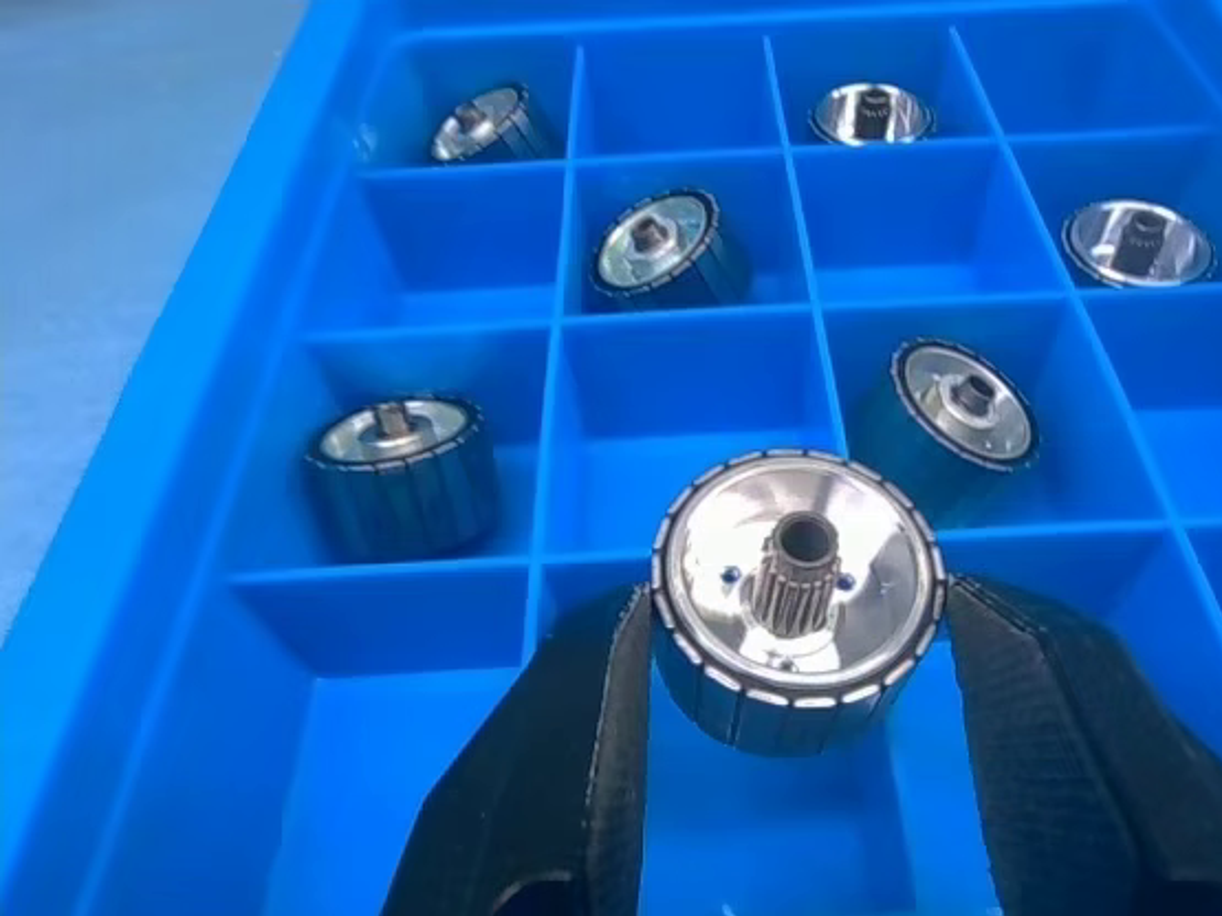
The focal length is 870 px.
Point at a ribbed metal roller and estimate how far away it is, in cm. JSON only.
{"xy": [795, 562], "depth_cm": 9.9}
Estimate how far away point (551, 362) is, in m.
0.164
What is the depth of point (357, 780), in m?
0.147
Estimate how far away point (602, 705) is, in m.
0.074
